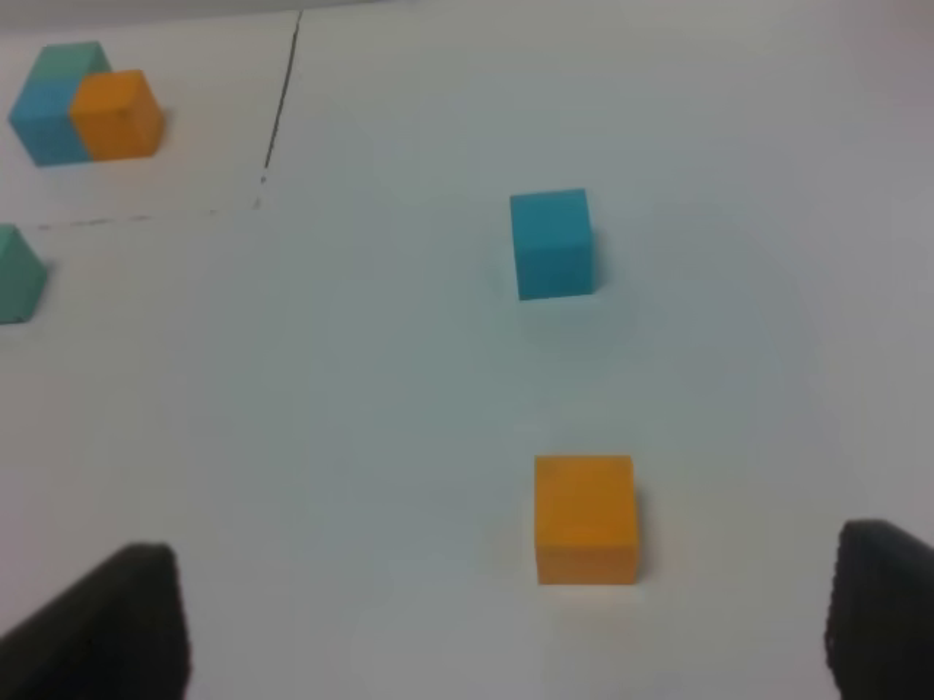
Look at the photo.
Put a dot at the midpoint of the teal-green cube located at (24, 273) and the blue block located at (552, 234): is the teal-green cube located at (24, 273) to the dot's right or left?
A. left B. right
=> A
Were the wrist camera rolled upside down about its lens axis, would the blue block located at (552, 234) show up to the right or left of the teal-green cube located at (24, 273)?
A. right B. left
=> B
